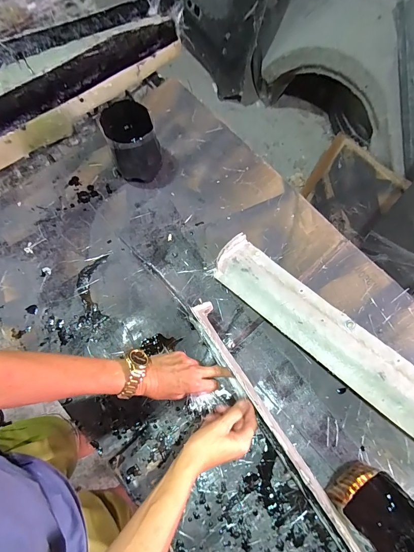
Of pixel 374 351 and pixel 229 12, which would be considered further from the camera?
pixel 229 12

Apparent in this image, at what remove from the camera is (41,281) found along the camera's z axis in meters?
0.63

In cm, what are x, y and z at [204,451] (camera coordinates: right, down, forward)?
(-0.3, 24.4, 39.3)

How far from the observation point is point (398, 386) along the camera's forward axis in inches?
19.74

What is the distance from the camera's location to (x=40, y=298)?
616 mm

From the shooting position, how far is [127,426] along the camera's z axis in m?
0.52

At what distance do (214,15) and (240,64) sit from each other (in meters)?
0.20

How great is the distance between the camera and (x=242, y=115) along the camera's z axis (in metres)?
1.70

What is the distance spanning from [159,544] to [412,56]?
5.148 feet

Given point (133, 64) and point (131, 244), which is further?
point (133, 64)

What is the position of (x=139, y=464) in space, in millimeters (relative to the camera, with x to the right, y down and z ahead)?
(-121, 338, 506)

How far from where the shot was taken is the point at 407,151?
1.24 metres

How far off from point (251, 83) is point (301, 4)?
1.176 ft

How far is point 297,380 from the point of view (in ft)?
1.86

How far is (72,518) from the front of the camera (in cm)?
45.8

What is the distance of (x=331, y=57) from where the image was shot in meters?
1.22

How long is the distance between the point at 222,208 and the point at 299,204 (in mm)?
172

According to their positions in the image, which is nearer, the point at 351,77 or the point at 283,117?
the point at 351,77

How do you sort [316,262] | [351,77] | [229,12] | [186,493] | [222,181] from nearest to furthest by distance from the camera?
[186,493] → [316,262] → [222,181] → [351,77] → [229,12]

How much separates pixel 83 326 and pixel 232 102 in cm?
151.3

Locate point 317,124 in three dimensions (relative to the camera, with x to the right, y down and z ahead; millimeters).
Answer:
(573, -758, 1677)

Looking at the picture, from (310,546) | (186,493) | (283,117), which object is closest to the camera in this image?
(186,493)

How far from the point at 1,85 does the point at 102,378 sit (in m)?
0.70
